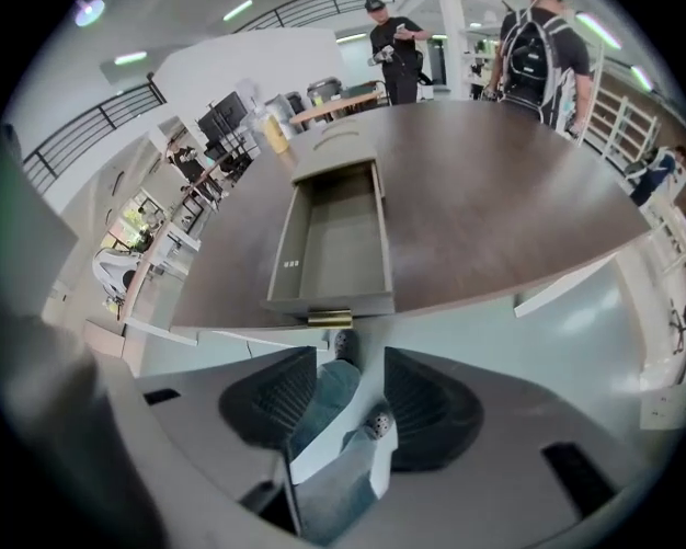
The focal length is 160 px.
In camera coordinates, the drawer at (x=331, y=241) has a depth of 0.203 m.
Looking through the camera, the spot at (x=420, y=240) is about 0.170 m away.
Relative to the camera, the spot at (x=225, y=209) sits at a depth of 0.423 m.
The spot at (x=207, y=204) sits 3.328 m from the camera.
